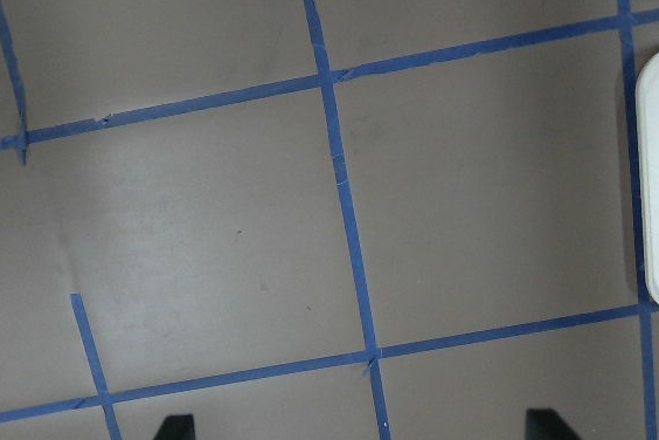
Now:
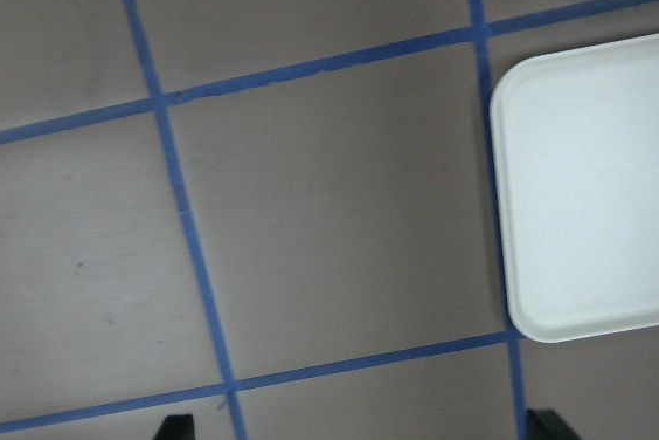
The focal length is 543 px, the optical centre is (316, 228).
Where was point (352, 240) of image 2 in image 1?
[497, 212]
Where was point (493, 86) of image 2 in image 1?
[637, 70]
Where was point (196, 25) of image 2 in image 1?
[367, 9]
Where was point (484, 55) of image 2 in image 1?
[629, 42]
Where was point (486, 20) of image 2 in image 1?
[632, 10]
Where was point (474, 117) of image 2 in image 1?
[618, 98]
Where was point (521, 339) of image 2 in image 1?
[653, 312]
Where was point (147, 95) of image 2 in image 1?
[316, 72]
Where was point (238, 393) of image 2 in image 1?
[380, 361]
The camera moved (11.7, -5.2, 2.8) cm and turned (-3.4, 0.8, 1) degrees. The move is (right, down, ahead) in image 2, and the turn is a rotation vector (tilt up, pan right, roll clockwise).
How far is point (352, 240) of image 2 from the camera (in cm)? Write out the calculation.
In image 1: (497, 212)
Lens distortion: small
With the camera's turn undone = (497, 212) rotated by (3.4, -0.8, -1) degrees = (489, 177)
Disparity in x = 489 − 352 = 137 px
Pixels from centre = 489 − 316 = 173 px
Depth = (focal length × move right − pixels from centre × move ahead) ÷ disparity = (543 × 11.7 − 173 × 2.8) ÷ 137 = (6353.1 − 484.4) ÷ 137 = 5868.7 ÷ 137 = 42.8 cm
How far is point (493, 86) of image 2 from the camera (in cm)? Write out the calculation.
In image 1: (637, 70)
Lens distortion: small
With the camera's turn undone = (637, 70) rotated by (3.4, -0.8, -1) degrees = (630, 30)
Disparity in x = 630 − 493 = 137 px
Pixels from centre = 630 − 316 = 314 px
Depth = (focal length × move right − pixels from centre × move ahead) ÷ disparity = (543 × 11.7 − 314 × 2.8) ÷ 137 = (6353.1 − 879.2) ÷ 137 = 5473.9 ÷ 137 = 40.0 cm
